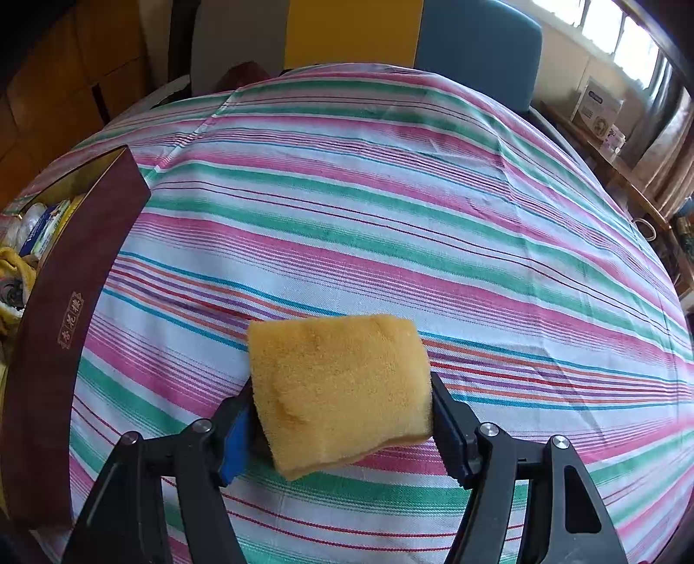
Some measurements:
> So how far away from us is the point at (513, 332) in this picture, in m? No need to be exact.
0.14
> Not the pixel distance, the real one: how far is the point at (354, 387) from the striped bed cover near (391, 195), in m? No need to be exact.
0.15
> From this vantage point, how far off is the striped bed cover near (391, 195), in m? No need to be exact.
0.18
> Roughly how far is the point at (409, 336) from the point at (162, 290) in the actual scene, in m? No need to be exact.
0.14
